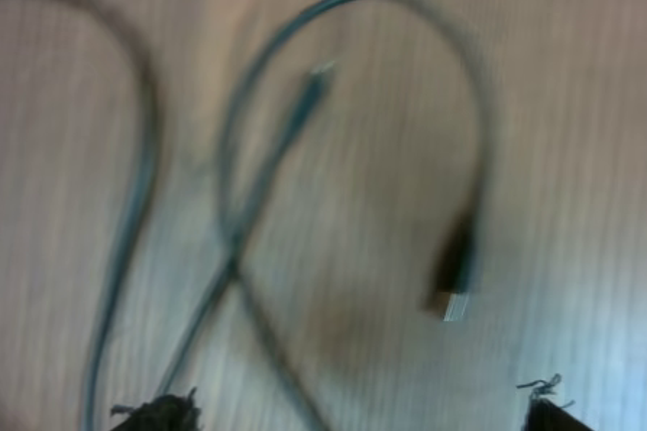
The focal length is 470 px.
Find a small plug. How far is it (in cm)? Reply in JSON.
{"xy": [449, 294], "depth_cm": 21.8}
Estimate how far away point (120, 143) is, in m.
0.212
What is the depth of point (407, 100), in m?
0.218
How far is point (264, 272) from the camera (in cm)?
21.4
